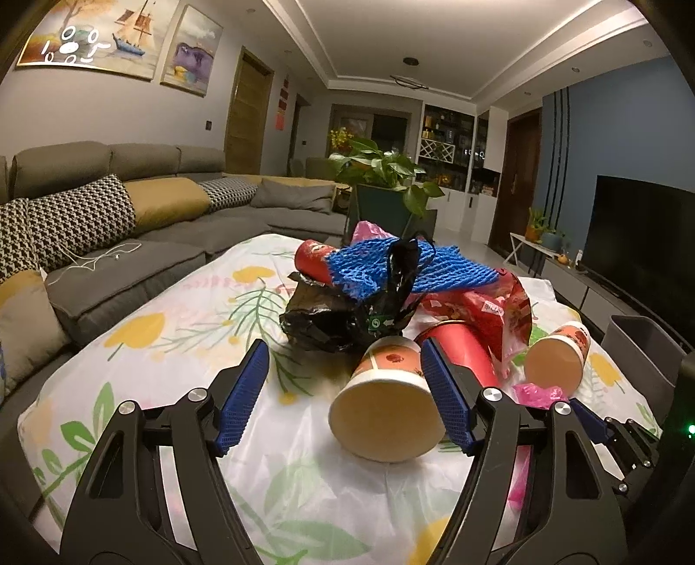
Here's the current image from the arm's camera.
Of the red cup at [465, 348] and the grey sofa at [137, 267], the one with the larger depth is the grey sofa.
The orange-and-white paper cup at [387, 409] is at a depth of 14 cm.
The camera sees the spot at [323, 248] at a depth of 36 cm.
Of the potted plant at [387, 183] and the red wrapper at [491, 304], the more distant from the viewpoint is the potted plant.
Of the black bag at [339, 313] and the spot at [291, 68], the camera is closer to the black bag at [339, 313].
